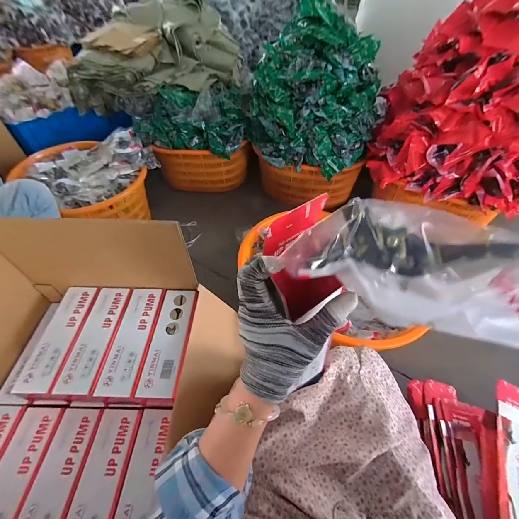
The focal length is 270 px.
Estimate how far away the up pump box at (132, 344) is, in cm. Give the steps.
Endpoints: (150, 289), (110, 398)
Physical span: about 27.4 cm
Span in the image = sqrt((150 - 110)^2 + (398 - 289)^2) = 116 px
Depth = focal length * physical span / span in the image = 270 * 27.4 / 116 = 63.8 cm
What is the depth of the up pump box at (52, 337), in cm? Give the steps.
Endpoints: (86, 287), (26, 395)
Physical span: about 29.4 cm
Span in the image = sqrt((86 - 26)^2 + (395 - 287)^2) = 124 px
Depth = focal length * physical span / span in the image = 270 * 29.4 / 124 = 64.0 cm
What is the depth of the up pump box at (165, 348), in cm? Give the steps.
Endpoints: (186, 290), (153, 404)
Physical span: about 27.7 cm
Span in the image = sqrt((186 - 153)^2 + (404 - 290)^2) = 119 px
Depth = focal length * physical span / span in the image = 270 * 27.7 / 119 = 62.8 cm
